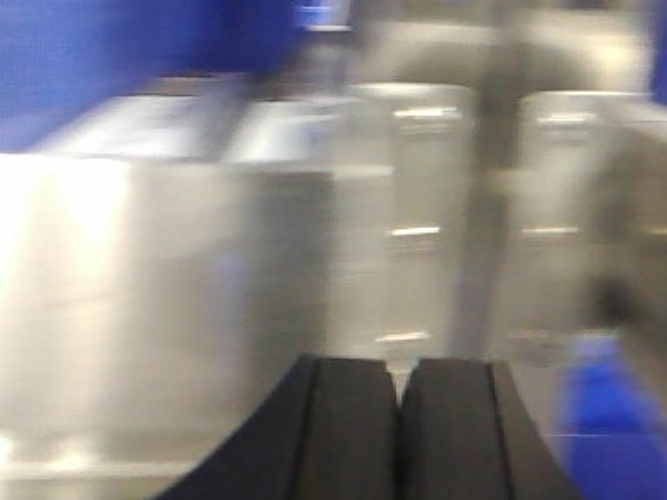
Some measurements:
depth from camera for point (x=174, y=175)
Tell me briefly.
Answer:
I'd estimate 22.2 cm.
What depth does the camera see point (x=373, y=131) at? Tell me briefly.
Answer:
30.5 cm or so.
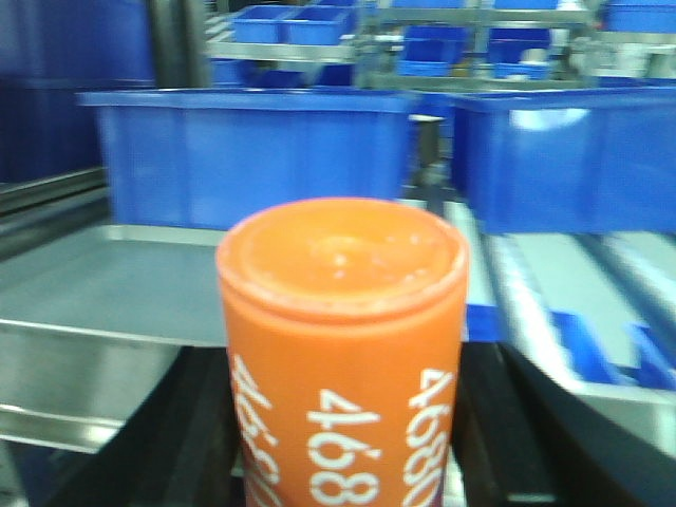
depth from camera for point (x=362, y=404)
Tell me briefly.
Answer:
I'd estimate 8.2 cm.
What depth does the camera see point (x=87, y=390) at? Tell me briefly.
Answer:
35.2 cm or so.
